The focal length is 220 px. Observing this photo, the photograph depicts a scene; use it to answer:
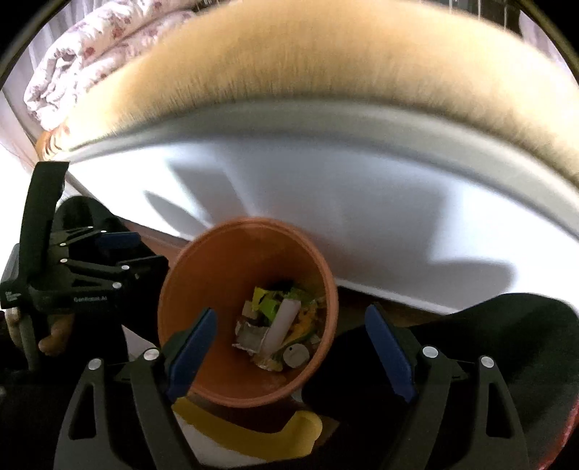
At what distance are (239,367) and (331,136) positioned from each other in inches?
15.16

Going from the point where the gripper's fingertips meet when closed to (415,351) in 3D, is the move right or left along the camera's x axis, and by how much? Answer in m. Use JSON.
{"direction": "right", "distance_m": 0.046}

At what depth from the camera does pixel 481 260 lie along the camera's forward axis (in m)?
0.182

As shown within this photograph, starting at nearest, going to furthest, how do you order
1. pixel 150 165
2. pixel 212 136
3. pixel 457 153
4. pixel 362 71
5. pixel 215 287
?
pixel 362 71, pixel 457 153, pixel 212 136, pixel 150 165, pixel 215 287

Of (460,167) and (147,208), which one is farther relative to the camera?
(147,208)

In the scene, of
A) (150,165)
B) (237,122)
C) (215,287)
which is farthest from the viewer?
(215,287)

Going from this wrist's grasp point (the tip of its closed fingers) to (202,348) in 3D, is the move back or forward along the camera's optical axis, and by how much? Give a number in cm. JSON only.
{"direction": "back", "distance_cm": 4.2}

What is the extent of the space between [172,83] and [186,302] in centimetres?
29.3

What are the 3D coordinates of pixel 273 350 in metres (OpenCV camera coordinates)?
(-0.033, 0.182, 0.380)

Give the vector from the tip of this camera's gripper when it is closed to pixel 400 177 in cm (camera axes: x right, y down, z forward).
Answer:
(8.0, -9.1, 1.6)

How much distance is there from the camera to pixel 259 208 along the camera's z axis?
27.0 cm

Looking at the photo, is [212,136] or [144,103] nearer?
[144,103]

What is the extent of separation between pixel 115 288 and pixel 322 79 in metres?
0.172

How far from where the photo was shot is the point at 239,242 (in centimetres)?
32.8

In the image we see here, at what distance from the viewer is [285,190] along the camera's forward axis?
0.716 ft

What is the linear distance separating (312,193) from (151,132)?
0.536 ft

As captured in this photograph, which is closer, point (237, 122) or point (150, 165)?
point (237, 122)

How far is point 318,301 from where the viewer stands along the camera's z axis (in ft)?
1.367

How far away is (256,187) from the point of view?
23.1 cm

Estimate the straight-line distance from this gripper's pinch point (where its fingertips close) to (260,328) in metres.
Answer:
0.292

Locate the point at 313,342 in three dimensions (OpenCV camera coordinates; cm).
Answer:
(4.1, 17.1, 39.1)

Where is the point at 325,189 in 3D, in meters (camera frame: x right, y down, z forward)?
(0.030, -0.056, 0.195)

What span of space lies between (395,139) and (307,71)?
2.28 inches

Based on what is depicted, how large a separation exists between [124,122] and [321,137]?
16.4cm

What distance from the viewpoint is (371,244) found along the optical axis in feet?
0.829

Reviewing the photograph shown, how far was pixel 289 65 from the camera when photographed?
7.2 centimetres

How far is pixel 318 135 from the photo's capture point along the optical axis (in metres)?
0.123
